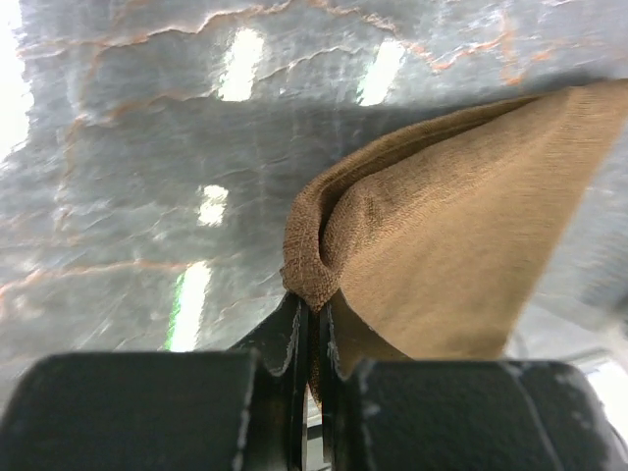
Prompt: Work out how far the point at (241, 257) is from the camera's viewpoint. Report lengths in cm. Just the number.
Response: 18.2

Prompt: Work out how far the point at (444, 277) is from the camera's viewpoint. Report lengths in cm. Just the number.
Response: 25.8

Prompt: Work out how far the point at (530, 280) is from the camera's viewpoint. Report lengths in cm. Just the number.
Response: 30.7

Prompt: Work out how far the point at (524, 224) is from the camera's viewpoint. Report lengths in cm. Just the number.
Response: 25.5

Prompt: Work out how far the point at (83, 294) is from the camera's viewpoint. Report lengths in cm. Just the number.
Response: 15.9

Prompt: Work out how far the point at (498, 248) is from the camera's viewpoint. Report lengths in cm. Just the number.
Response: 26.2

